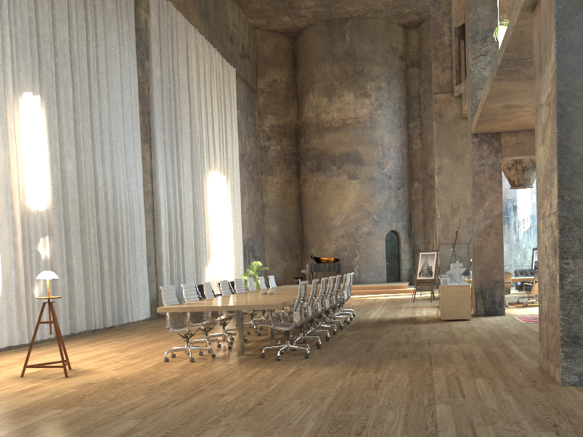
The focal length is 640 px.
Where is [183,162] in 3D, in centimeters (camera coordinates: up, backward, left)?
(158, -1890, 310)

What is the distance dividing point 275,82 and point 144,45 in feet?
40.8

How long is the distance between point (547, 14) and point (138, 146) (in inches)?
455

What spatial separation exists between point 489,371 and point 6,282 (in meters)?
7.89

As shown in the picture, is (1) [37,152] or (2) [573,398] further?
(1) [37,152]

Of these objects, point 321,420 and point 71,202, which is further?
point 71,202

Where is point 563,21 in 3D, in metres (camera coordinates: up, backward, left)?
(1.79, -6.00, -2.48)

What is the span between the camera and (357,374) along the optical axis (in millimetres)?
6899

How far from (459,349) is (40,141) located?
8229 millimetres

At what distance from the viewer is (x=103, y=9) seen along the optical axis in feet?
48.7

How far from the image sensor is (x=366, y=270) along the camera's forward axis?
27.2 metres

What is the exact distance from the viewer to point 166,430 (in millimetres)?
4808

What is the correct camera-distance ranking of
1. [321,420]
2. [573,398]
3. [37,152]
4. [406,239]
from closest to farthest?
1. [321,420]
2. [573,398]
3. [37,152]
4. [406,239]

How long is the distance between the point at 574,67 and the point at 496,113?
5985 mm

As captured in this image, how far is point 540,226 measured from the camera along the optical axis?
6752 mm

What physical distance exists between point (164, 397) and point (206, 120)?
1602 centimetres

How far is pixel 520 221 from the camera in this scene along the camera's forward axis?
26425mm

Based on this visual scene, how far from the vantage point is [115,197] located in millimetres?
14525

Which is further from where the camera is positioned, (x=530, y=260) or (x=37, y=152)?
(x=530, y=260)

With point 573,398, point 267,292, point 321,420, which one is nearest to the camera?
point 321,420

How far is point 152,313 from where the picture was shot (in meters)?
16.4

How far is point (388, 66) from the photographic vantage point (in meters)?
28.3

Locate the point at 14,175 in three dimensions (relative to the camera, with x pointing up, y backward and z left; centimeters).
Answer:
(69, -1109, 463)
